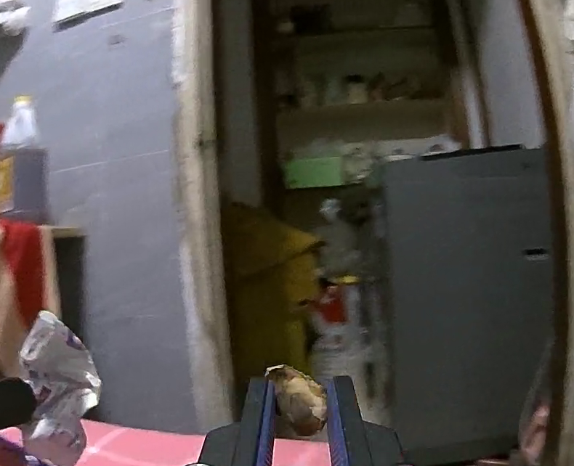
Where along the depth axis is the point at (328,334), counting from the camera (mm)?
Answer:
1616 millimetres.
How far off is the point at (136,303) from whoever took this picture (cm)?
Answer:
78.4 centimetres.
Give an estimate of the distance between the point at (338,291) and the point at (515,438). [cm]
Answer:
84.5 centimetres.
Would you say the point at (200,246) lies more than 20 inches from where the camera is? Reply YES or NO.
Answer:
YES.
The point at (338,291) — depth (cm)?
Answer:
165.3 centimetres.
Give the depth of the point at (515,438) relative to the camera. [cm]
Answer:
100.9 centimetres.
